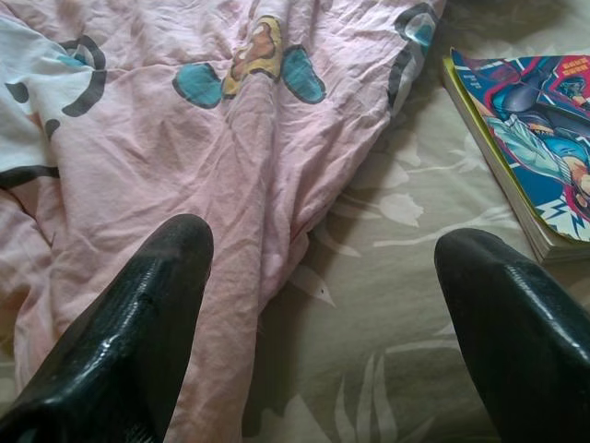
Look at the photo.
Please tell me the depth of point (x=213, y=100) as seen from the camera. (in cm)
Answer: 27 centimetres.
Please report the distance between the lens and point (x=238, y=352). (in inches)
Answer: 6 inches.
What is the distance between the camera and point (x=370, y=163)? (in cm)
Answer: 28 centimetres.
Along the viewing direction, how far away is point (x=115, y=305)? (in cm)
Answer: 6 centimetres.
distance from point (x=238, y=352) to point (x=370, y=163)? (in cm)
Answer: 18 centimetres.
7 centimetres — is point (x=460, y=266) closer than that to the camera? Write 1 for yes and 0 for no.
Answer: 0
